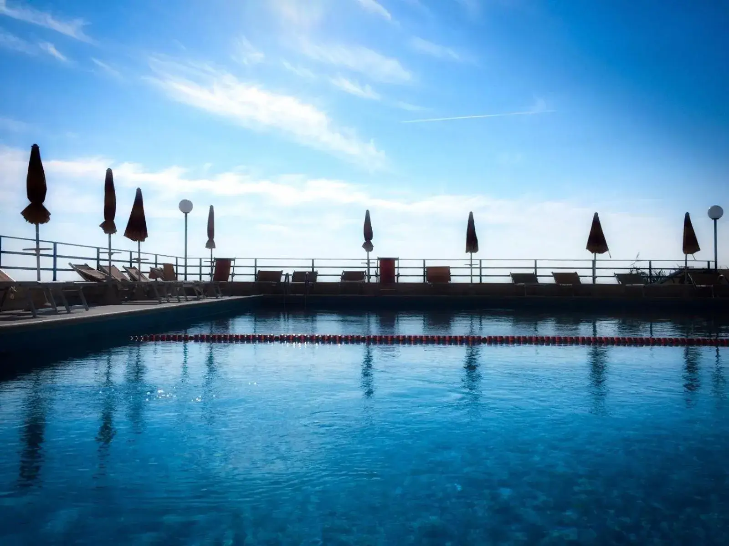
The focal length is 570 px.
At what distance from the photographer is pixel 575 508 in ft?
9.07

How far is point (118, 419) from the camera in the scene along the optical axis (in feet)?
13.9

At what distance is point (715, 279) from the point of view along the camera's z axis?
18859 millimetres

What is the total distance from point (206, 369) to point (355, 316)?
8321mm

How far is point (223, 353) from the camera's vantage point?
7684mm

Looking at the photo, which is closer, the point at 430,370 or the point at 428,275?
the point at 430,370

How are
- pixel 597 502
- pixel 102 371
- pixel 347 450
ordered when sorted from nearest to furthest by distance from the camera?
pixel 597 502 → pixel 347 450 → pixel 102 371

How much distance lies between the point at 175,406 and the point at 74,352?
368 cm

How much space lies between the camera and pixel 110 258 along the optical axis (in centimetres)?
1403

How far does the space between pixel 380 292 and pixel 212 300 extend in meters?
6.92

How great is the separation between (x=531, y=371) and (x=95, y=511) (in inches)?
190

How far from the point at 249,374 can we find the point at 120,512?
3425mm

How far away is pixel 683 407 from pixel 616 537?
2739mm

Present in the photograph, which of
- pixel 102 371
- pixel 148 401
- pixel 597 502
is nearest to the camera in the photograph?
pixel 597 502

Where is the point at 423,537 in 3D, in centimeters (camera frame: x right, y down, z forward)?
(26, 115, 250)

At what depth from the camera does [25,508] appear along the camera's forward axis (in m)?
2.69

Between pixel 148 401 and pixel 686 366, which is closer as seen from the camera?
pixel 148 401

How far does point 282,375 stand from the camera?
6.09 m

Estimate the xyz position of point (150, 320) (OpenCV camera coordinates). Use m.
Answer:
(-3.94, 0.88, 10.51)

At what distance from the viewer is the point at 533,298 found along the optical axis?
1828 centimetres

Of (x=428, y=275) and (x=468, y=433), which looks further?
(x=428, y=275)

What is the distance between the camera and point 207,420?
4.22 metres

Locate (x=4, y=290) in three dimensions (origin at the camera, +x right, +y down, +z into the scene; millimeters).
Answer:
(-5418, 264, 8602)
